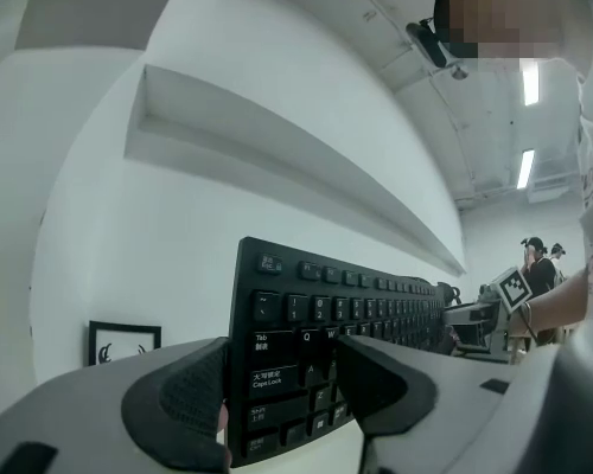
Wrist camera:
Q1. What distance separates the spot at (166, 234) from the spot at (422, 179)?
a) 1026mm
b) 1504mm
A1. b

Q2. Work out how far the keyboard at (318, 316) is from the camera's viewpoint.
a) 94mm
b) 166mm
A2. a

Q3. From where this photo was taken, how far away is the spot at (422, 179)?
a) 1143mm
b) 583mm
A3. a

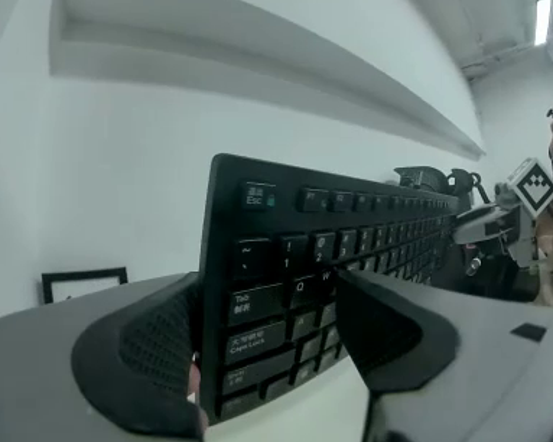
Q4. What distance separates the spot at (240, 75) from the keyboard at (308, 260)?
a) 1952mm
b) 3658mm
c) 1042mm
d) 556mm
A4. d

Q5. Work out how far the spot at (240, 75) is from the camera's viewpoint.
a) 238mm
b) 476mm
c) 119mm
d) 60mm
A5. b

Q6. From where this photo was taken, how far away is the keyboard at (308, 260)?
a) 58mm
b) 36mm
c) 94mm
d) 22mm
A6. c

